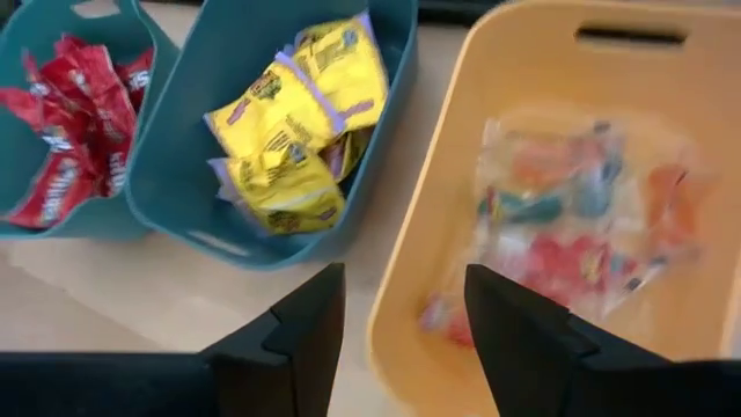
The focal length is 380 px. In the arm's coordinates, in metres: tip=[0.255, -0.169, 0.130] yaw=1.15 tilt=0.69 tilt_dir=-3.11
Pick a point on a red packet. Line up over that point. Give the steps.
Red packet: at (65, 185)
Where the gripper would land: (463, 293)
Gap right in the image: about -0.317 m
Gap up in the image: about 0.088 m
Image right, in the arm's axes = (cos(yaw), sin(yaw)) = (cos(1.15), sin(1.15)) = (0.408, 0.913)
Image up, in the arm's axes = (-sin(yaw), cos(yaw)) = (-0.913, 0.408)
Move = gap right * image right + gap up * image up = -0.317 * (0.408, 0.913) + 0.088 * (-0.913, 0.408) = (-0.210, -0.254) m
Goal = tip + move = (0.255, -0.169) + (-0.210, -0.254) = (0.045, -0.423) m
Length of the move = sqrt((-0.210)^2 + (-0.254)^2) = 0.330 m
Already lined up (within 0.02 m)? 0.330 >= 0.02, so no
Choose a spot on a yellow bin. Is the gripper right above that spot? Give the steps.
Yellow bin: at (526, 64)
Where the gripper would land: (463, 293)
Gap right in the image: about 0.047 m
Gap up in the image: about 0.128 m
Image right, in the arm's axes = (cos(yaw), sin(yaw)) = (cos(1.15), sin(1.15)) = (0.408, 0.913)
Image up, in the arm's axes = (-sin(yaw), cos(yaw)) = (-0.913, 0.408)
Move = gap right * image right + gap up * image up = 0.047 * (0.408, 0.913) + 0.128 * (-0.913, 0.408) = (-0.098, 0.095) m
Goal = tip + move = (0.255, -0.169) + (-0.098, 0.095) = (0.157, -0.074) m
Length of the move = sqrt((-0.098)^2 + 0.095^2) = 0.136 m
Lined up (within 0.02 m)? 0.136 >= 0.02, so no
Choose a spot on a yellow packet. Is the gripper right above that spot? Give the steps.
Yellow packet: at (281, 102)
Where the gripper would land: (463, 293)
Gap right in the image: about -0.110 m
Gap up in the image: about 0.127 m
Image right, in the arm's axes = (cos(yaw), sin(yaw)) = (cos(1.15), sin(1.15)) = (0.408, 0.913)
Image up, in the arm's axes = (-sin(yaw), cos(yaw)) = (-0.913, 0.408)
Move = gap right * image right + gap up * image up = -0.110 * (0.408, 0.913) + 0.127 * (-0.913, 0.408) = (-0.161, -0.049) m
Goal = tip + move = (0.255, -0.169) + (-0.161, -0.049) = (0.094, -0.218) m
Length of the move = sqrt((-0.161)^2 + (-0.049)^2) = 0.168 m
Lined up (within 0.02 m)? 0.168 >= 0.02, so no
